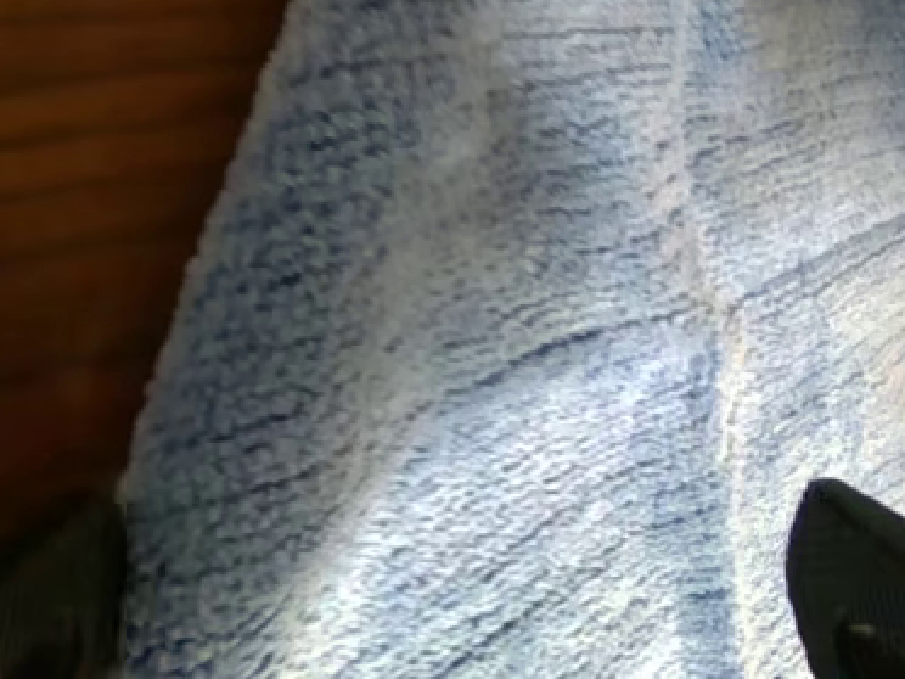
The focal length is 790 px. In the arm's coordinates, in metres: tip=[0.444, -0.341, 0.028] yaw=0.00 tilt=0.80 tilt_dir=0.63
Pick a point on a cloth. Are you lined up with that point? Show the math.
Cloth: pixel (463, 595)
Spot straight below the gripper: (329, 471)
Offset right in the image ≈ 0.031 m
Offset up in the image ≈ -0.029 m
Image right, in the arm's axes = (cos(yaw), sin(yaw)) = (cos(0.00), sin(0.00)) = (1.000, 0.000)
Image up, in the arm's axes = (-sin(yaw), cos(yaw)) = (0.000, 1.000)
Move = offset right · image right + offset up · image up = 0.031 · (1.000, 0.000) + (-0.029) · (0.000, 1.000) = (0.031, -0.029) m
New position = tip + move = (0.444, -0.341) + (0.031, -0.029) = (0.475, -0.370) m
Distance to move = √(0.031² + (-0.029)²) = 0.042 m
Lined up (within 0.02 m)? 0.042 ≥ 0.02, so no
